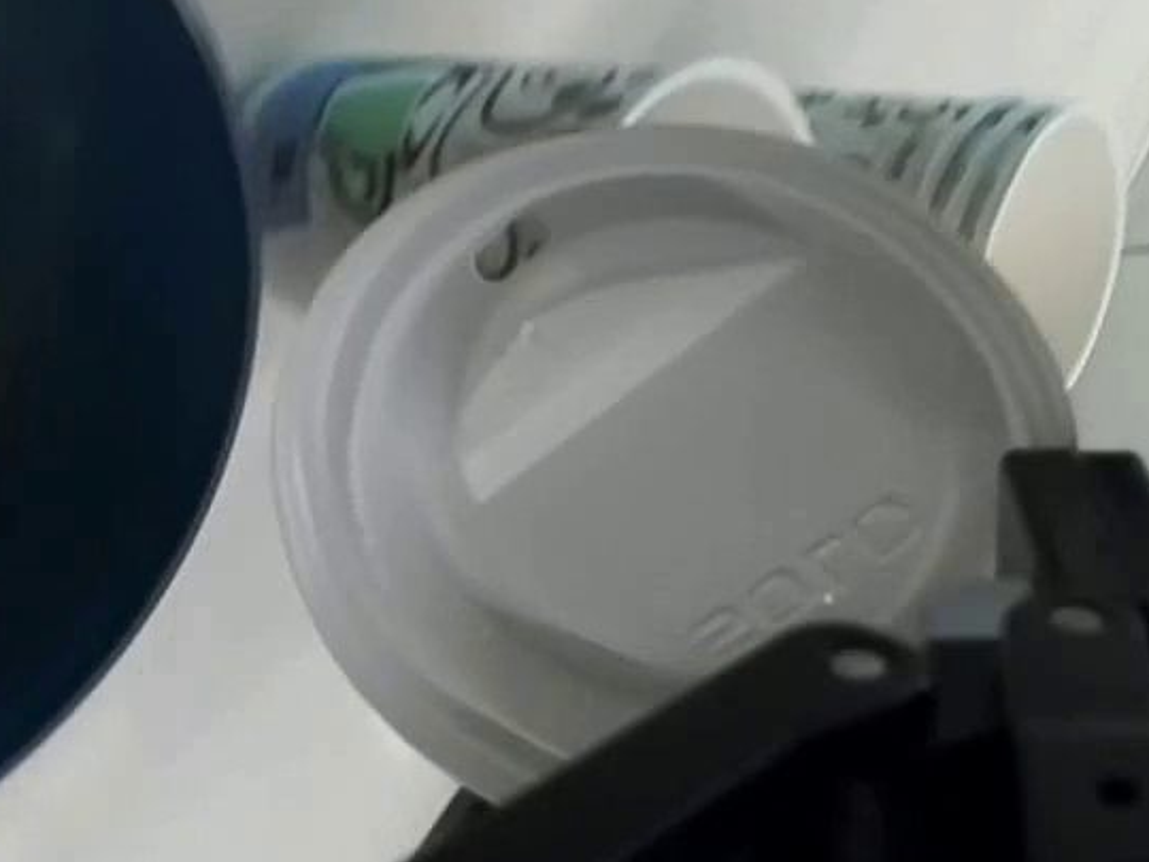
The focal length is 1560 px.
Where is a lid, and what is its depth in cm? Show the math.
Pixel: (705, 435)
Edge pixels: (289, 565), (989, 265)
Size in pixels = sqrt((989 - 289)**2 + (565 - 265)**2) = 762 px
Physical size ~ 8.6 cm
Depth = focal length * physical size / size in pixels = 1560 * 8.6 / 762 = 17.6 cm
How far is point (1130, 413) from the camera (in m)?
0.705
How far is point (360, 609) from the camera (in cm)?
17.3
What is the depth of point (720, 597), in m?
0.180
